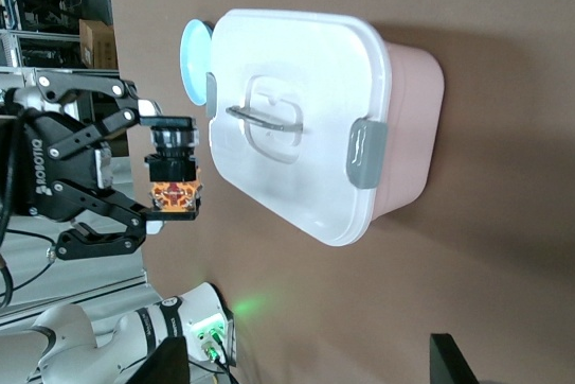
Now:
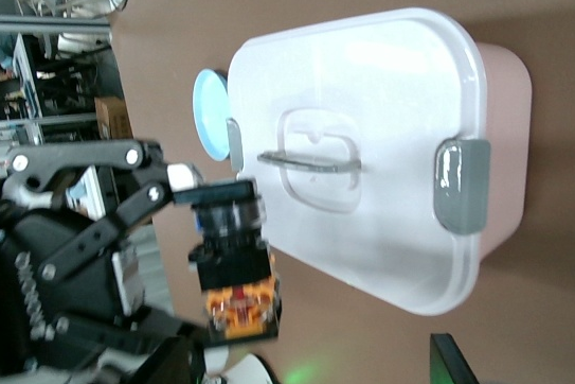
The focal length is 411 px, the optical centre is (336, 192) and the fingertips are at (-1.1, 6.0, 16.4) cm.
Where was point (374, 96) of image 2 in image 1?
[317, 77]
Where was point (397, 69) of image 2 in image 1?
[334, 60]
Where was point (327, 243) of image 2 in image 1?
[270, 183]
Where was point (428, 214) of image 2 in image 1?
[342, 171]
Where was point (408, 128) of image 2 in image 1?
[336, 106]
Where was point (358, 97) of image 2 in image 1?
[306, 75]
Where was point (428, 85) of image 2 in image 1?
[352, 76]
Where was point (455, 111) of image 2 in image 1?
[366, 99]
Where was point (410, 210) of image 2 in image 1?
[331, 167]
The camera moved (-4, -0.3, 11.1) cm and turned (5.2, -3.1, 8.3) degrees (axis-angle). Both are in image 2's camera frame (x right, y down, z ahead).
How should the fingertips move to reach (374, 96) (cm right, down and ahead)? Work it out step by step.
Match in image 1: (317, 77)
Lens distortion: small
Without the rotation = (317, 77) rotated by (-5.2, 3.1, -8.3) degrees = (326, 119)
Shift in x = 326 - 374 = -48 px
Pixels from centre = 326 - 336 = -10 px
Depth = (focal length × move right - pixels from centre × move ahead) / shift = (411 × (-4) - (-10) × 11.1) / (-48) = (-1644 - (-111)) / (-48) = -1533 / (-48) = 31.9 cm
Right of the camera = (x - centre x) × depth / focal length = (374 - 336) × 31.9 / 411 = 2.9 cm
Down from the camera = (y - centre y) × depth / focal length = (96 - 192) × 31.9 / 411 = -7.5 cm
Offset = (right, down, depth) - fingertips = (2.9, -7.5, 31.9) - (-1.1, 6.0, 16.4) = (4.0, -13.5, 15.5) cm
Is that point where the fingertips would close? no
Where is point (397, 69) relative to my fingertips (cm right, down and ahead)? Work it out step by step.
Match in image 1: (334, 60)
Lens distortion: small
Without the rotation = (334, 60) rotated by (-5.2, 3.1, -8.3) degrees = (340, 100)
Shift in x = 340 - 397 = -57 px
Pixels from centre = 340 - 336 = 4 px
Depth = (focal length × move right - pixels from centre × move ahead) / shift = (411 × (-4) - 4 × 11.1) / (-57) = (-1644 - 44.4) / (-57) = -1688.4 / (-57) = 29.6 cm
Right of the camera = (x - centre x) × depth / focal length = (397 - 336) × 29.6 / 411 = 4.4 cm
Down from the camera = (y - centre y) × depth / focal length = (69 - 192) × 29.6 / 411 = -8.9 cm
Offset = (right, down, depth) - fingertips = (4.4, -8.9, 29.6) - (-1.1, 6.0, 16.4) = (5.5, -14.9, 13.2) cm
Is that point where the fingertips would close? no
